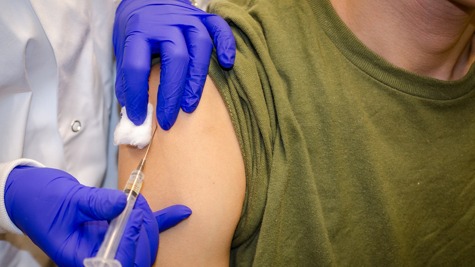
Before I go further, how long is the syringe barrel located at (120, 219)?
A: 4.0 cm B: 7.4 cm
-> B
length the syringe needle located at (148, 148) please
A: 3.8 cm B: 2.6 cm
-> A
